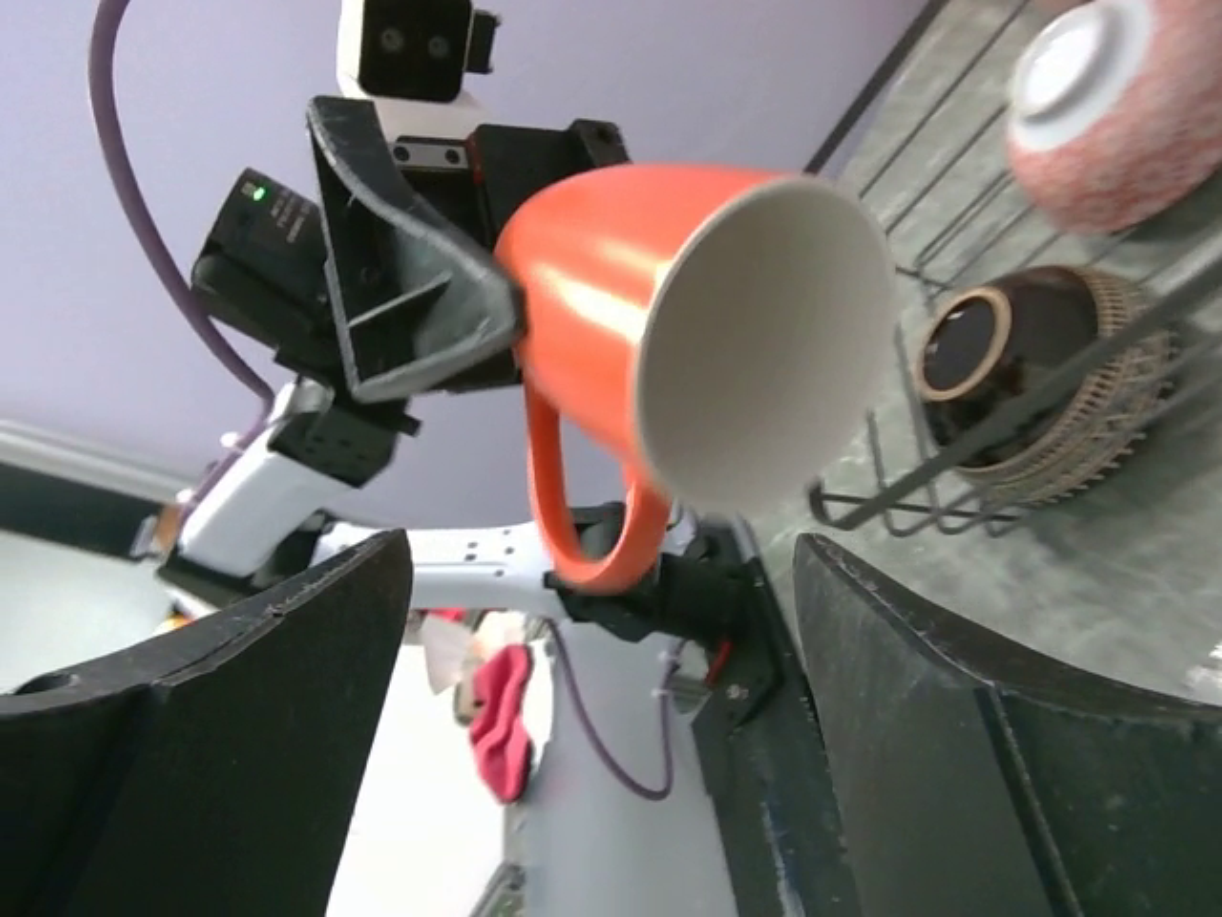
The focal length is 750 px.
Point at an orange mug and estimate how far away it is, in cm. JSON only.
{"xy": [711, 304], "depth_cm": 16.8}
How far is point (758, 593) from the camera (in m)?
0.566
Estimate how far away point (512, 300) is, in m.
0.198
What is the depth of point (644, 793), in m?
0.621
